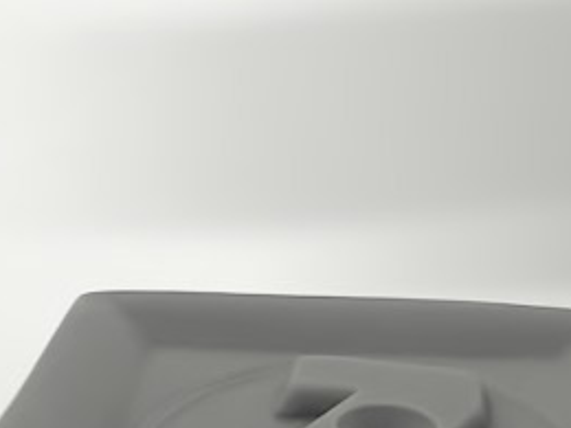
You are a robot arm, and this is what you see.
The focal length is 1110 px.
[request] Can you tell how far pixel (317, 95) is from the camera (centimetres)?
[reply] 24.3
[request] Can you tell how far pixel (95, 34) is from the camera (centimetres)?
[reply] 24.5
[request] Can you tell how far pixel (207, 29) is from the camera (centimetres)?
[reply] 24.2
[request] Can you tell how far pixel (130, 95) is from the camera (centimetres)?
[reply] 24.7
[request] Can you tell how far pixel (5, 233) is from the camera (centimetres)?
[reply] 25.5
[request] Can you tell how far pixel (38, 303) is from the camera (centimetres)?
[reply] 25.8
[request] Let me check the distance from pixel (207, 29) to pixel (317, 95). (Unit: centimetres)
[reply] 2.7
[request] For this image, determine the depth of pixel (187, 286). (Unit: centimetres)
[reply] 25.4
